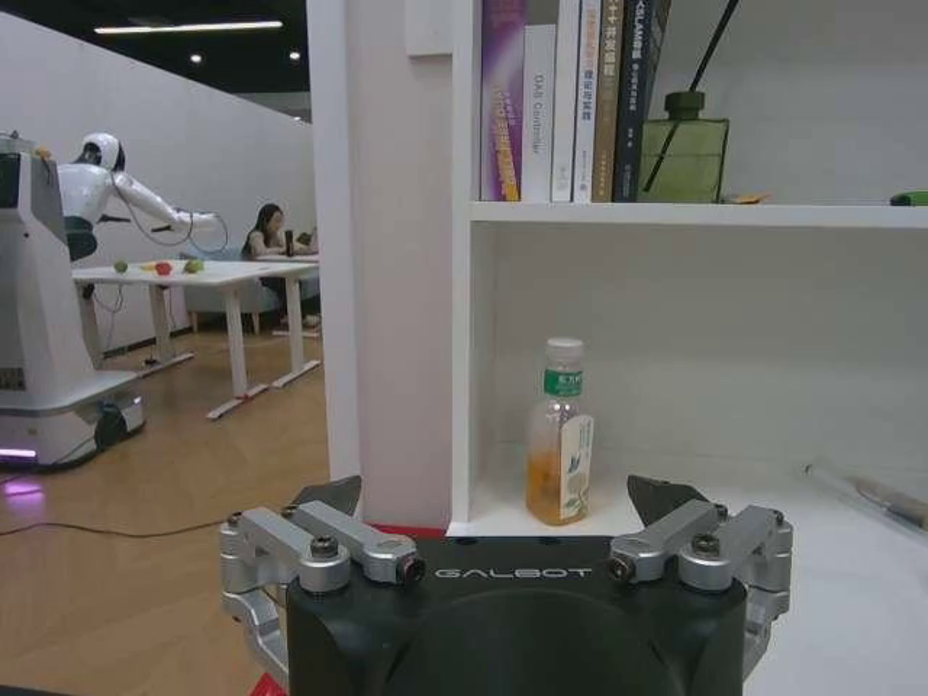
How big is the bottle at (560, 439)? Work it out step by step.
Actual size ≈ 20.3 cm
Edge pixels: (557, 524), (564, 339)
Size in pixels = √((564 − 557)² + (524 − 339)²) = 185 px
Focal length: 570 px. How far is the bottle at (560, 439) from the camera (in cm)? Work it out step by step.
Depth = focal length × actual size ÷ size in pixels = 570 × 20.3 ÷ 185 = 62.5 cm
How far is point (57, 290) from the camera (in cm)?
235.1
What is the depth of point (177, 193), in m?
4.847
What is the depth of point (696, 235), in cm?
74.2
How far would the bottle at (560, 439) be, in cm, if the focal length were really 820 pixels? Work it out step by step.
Depth = focal length × actual size ÷ size in pixels = 820 × 20.3 ÷ 185 = 90.0 cm
